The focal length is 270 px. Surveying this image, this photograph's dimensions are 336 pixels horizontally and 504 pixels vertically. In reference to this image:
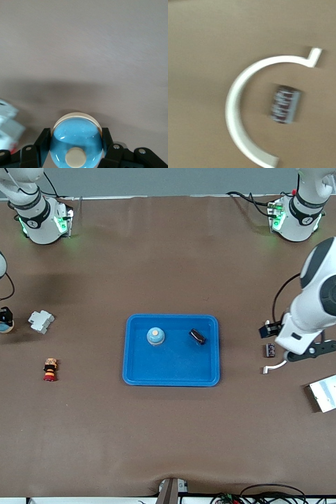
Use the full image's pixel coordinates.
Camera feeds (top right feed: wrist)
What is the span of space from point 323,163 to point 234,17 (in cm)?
24.1

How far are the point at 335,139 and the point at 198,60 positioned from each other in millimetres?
225

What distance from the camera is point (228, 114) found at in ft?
1.24

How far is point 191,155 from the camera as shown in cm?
43.9

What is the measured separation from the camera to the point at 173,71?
1.361 ft

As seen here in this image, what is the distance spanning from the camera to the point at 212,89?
0.40 m

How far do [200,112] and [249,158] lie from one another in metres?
0.10

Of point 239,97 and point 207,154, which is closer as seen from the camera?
point 239,97

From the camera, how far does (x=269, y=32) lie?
36.4 centimetres

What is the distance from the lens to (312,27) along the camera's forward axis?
348 millimetres

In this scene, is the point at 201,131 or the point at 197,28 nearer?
the point at 197,28

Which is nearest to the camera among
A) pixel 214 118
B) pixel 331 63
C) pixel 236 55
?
pixel 331 63

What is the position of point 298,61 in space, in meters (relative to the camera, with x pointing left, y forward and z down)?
(-0.059, 0.336, -0.028)

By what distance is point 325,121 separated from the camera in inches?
14.48

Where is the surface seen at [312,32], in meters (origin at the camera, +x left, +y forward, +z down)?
(-0.079, 0.349, -0.066)

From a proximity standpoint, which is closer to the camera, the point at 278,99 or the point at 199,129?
the point at 278,99

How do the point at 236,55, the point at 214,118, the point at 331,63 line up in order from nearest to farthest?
the point at 331,63, the point at 236,55, the point at 214,118

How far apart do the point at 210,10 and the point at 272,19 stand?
0.08m

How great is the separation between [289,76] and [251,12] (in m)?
0.10

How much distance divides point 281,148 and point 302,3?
203 mm

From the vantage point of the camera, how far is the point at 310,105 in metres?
0.37

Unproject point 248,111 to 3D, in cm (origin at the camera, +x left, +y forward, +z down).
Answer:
(0.5, 39.7, 4.0)

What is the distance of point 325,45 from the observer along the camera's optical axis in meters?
0.35
